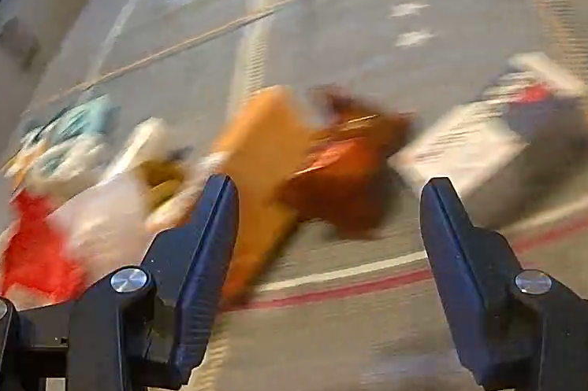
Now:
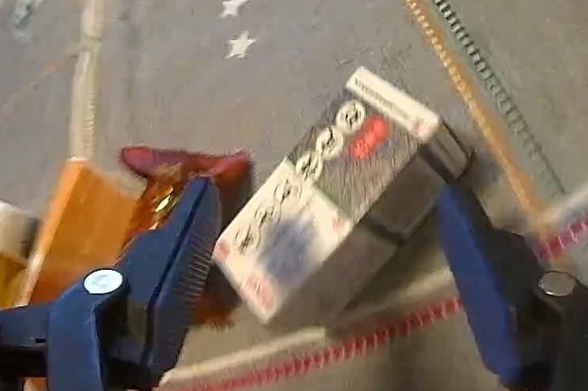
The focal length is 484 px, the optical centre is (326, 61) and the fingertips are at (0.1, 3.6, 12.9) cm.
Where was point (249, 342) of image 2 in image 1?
[392, 253]
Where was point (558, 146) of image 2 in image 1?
out of view
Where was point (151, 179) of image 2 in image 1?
[344, 110]
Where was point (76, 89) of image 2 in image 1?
[243, 48]
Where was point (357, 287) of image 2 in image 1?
[502, 212]
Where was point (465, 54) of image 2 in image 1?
out of view
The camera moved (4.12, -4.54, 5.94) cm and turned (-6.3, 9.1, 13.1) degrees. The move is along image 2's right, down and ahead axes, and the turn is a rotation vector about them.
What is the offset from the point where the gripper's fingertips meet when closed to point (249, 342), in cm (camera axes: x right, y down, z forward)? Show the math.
In image 1: (392, 253)
Lens distortion: too large to triangulate
Depth by eye ≈ 15.6 cm
Right of the camera ≈ -2.9 cm
Down from the camera ≈ 10.4 cm
From the fingertips = (right, down, depth) − fingertips = (-2.9, 10.4, 15.6) − (0.1, 3.6, 12.9) = (-3.0, 6.8, 2.7) cm
Is that point where the fingertips would close? no
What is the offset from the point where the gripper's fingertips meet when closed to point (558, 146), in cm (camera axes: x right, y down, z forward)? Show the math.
In image 1: out of view, so can't triangulate
Depth by eye ≈ 14.1 cm
Right of the camera ≈ 7.4 cm
Down from the camera ≈ 2.7 cm
From the fingertips = (right, down, depth) − fingertips = (7.4, 2.7, 14.1) − (0.1, 3.6, 12.9) = (7.3, -0.9, 1.2) cm
Is that point where the fingertips would close? no
